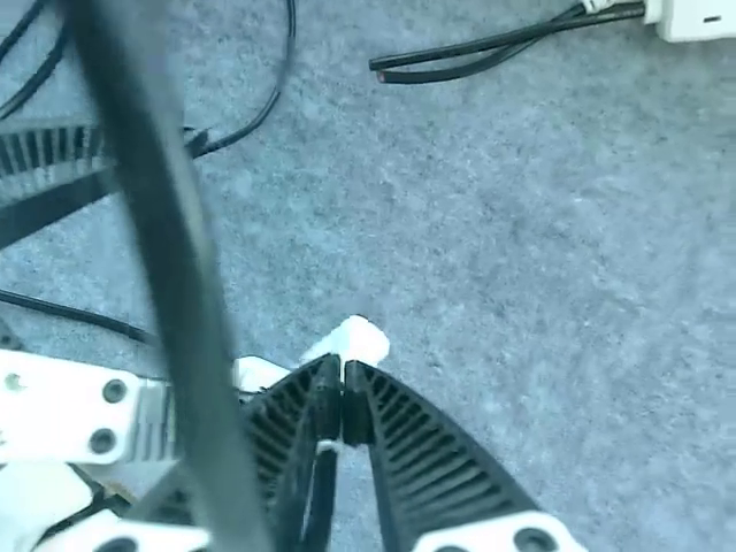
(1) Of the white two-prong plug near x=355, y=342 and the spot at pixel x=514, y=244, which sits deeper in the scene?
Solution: The spot at pixel x=514, y=244, by depth.
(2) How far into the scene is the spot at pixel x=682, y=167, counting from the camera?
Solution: Looks like 23.9 centimeters.
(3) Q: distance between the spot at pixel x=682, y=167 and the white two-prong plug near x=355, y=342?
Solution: Around 19.5 centimeters.
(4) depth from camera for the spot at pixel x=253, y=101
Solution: Roughly 25.8 centimeters.
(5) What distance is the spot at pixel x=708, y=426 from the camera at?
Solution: Approximately 22.6 centimeters.
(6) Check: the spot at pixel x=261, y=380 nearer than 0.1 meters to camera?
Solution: nope
